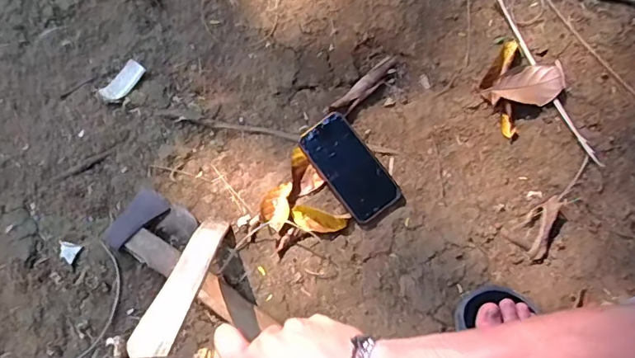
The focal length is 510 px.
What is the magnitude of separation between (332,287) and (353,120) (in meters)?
0.233

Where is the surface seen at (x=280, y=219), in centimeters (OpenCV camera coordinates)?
(-4.8, 5.4, 66.9)

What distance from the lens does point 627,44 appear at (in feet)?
2.394

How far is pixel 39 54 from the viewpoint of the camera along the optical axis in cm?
75.5

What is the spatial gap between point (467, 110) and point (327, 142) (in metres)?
0.204

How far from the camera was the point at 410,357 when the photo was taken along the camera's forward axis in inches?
13.05

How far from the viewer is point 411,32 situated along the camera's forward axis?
744mm

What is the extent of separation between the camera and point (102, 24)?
771 millimetres

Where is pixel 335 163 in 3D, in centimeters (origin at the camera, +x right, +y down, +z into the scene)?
(2.4, -2.1, 68.7)

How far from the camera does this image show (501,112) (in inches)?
27.84

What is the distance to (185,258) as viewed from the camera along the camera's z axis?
0.581m

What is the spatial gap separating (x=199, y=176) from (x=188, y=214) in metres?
0.054

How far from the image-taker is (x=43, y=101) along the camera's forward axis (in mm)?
735

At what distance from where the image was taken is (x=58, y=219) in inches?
26.92

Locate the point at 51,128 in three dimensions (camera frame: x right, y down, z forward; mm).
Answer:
(-380, -72, 724)

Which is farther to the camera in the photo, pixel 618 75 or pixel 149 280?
pixel 618 75

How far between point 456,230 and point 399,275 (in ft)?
0.324

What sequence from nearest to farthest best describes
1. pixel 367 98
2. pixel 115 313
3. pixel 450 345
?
pixel 450 345, pixel 115 313, pixel 367 98

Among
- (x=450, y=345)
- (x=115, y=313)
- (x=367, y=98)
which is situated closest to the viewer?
(x=450, y=345)

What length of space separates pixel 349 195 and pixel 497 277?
0.223 metres

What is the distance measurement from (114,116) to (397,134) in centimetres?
40.3

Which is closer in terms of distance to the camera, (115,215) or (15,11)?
(115,215)

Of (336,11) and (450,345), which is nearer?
(450,345)
